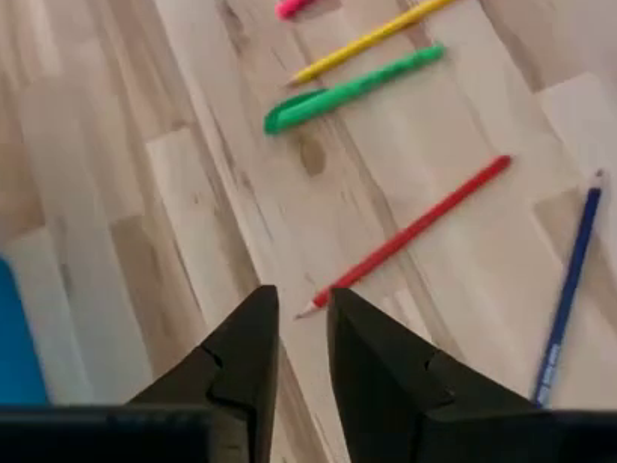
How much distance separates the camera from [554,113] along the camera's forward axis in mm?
349

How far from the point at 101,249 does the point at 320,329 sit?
0.165 metres

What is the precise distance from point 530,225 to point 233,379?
310 mm

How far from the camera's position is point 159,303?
0.330 metres

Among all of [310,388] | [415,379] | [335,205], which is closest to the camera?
[415,379]

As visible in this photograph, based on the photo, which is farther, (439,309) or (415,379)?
(439,309)

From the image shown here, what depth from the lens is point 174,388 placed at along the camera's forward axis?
0.063 m

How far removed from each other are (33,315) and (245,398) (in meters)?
0.330

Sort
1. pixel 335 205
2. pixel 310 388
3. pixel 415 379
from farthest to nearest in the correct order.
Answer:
pixel 335 205 → pixel 310 388 → pixel 415 379

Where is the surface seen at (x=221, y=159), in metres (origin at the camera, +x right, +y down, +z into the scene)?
(-0.064, -0.053, 0.352)

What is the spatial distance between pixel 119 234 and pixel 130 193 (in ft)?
0.102

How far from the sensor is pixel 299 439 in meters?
0.310

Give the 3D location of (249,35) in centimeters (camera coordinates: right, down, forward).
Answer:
(-4.6, -15.1, 37.2)

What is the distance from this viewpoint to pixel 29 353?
1.034ft

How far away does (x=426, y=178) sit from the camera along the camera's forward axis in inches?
13.48

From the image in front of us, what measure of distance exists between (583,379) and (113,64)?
1.297 feet

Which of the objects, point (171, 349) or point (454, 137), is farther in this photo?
point (454, 137)

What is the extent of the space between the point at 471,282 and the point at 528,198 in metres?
0.069

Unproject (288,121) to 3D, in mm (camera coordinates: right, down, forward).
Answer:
(-15, -79, 350)

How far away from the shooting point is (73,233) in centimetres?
34.4

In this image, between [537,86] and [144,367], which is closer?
[144,367]

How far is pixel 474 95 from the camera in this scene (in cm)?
35.4

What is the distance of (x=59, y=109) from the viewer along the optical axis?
366 mm
